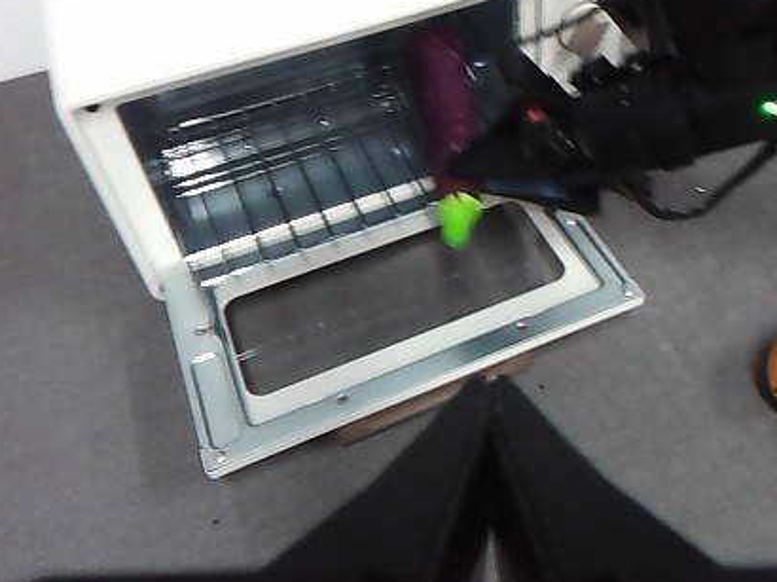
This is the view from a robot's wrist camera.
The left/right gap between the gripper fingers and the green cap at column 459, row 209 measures 2.0 centimeters left.
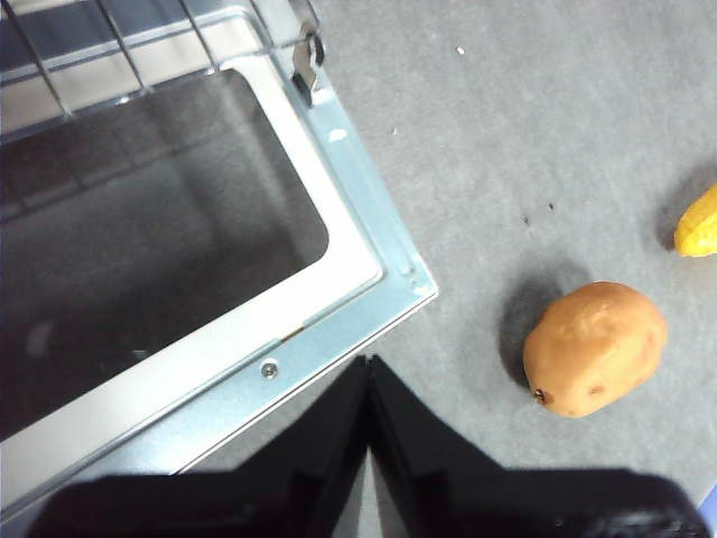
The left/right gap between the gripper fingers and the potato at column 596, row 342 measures 12.0 centimeters right.
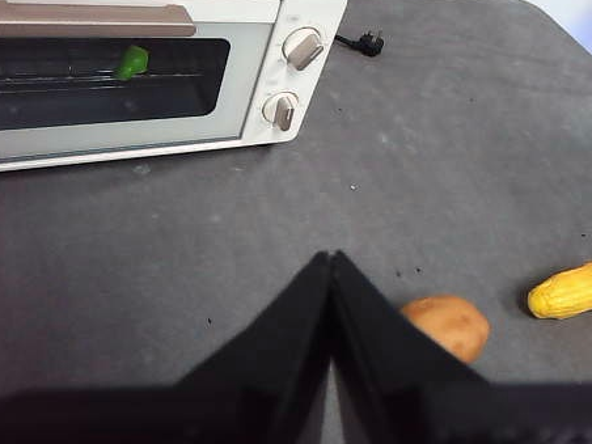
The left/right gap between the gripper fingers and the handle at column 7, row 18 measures 20.0 centimeters left.
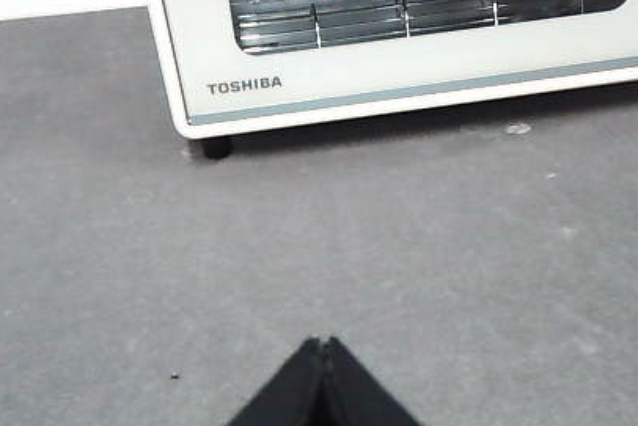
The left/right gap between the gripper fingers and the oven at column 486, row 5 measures 9.0 centimeters right.
